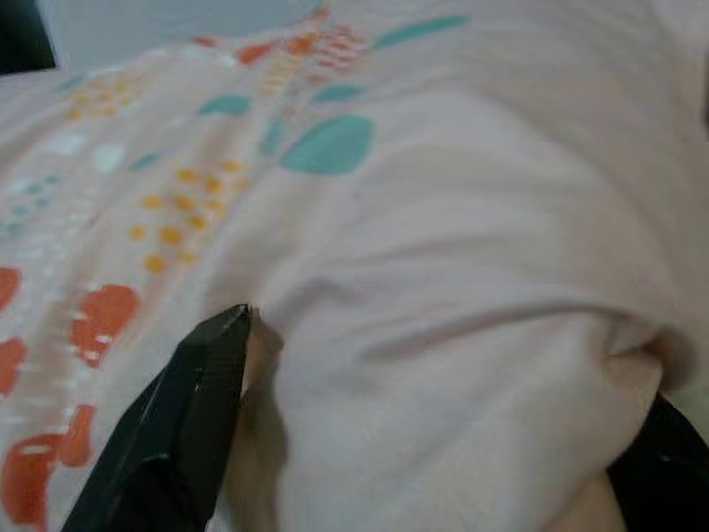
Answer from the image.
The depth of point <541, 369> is 6 centimeters.
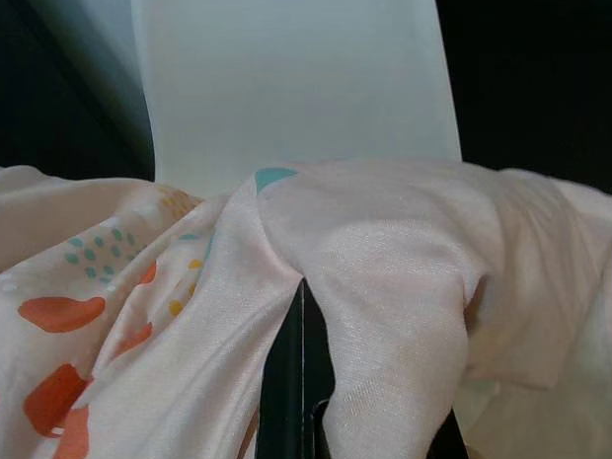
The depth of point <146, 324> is 13 centimeters.
